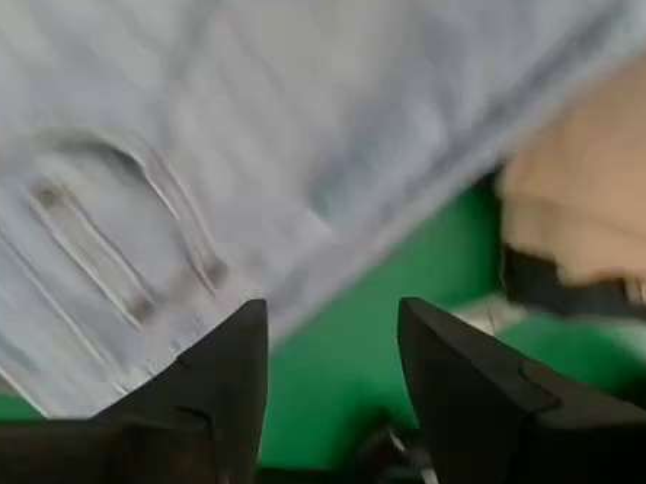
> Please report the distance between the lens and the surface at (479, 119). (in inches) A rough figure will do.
Around 10 inches.
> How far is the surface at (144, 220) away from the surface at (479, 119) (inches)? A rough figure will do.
Around 7 inches.
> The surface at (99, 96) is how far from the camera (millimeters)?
Around 235 millimeters.
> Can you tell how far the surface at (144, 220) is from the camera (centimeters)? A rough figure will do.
Around 25 centimeters.
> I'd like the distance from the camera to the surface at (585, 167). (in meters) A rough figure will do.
Around 0.26 meters.
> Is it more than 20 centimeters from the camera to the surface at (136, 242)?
Yes.
